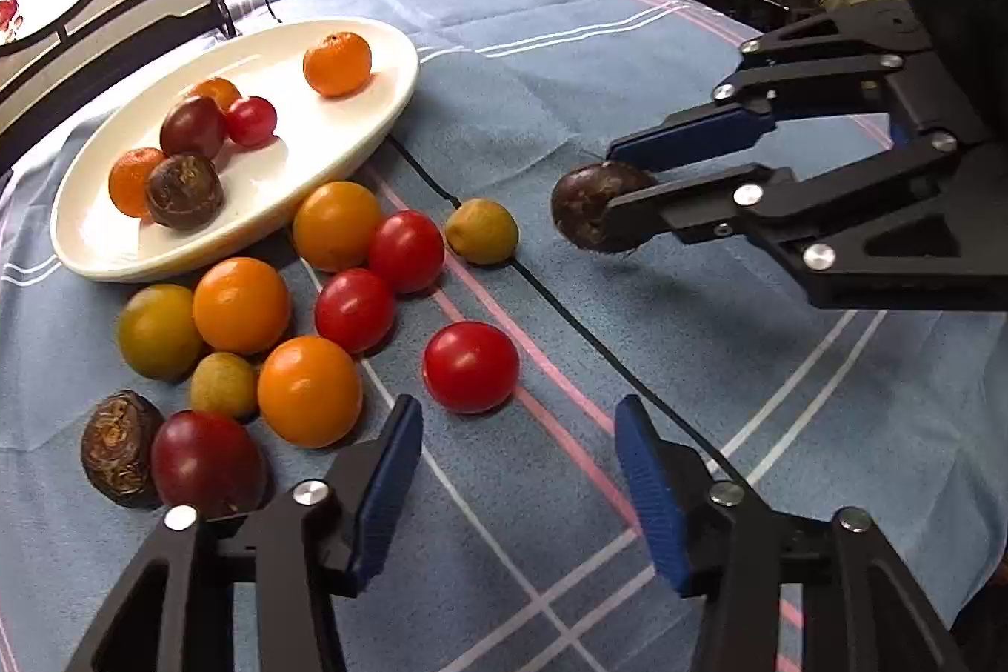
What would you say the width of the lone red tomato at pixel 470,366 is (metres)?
0.030
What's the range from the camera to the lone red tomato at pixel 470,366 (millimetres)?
131
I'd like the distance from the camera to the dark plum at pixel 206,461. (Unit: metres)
0.104
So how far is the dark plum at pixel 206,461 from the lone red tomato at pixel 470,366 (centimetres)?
8.6
